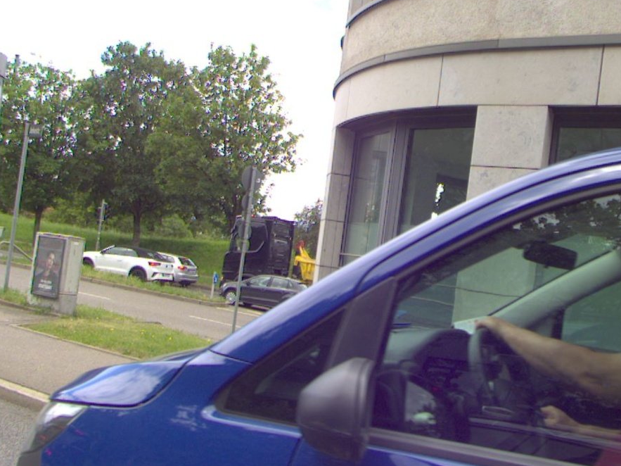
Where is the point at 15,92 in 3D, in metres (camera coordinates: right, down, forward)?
(-15.47, -7.06, 38.10)

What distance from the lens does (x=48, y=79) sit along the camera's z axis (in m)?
39.8

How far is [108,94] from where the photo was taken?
41844mm

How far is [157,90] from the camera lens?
139ft

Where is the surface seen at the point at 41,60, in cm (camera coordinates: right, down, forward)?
(-1453, -894, 3923)

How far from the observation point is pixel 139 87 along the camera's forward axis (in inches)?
1847

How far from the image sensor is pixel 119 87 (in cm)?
4201

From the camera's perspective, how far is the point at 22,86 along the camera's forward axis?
38.4 meters

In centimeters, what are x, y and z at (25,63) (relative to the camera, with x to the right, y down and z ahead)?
(-1608, -924, 4108)

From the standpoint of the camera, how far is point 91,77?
42.7 m

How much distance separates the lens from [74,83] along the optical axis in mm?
40766

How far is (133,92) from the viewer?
4316 centimetres
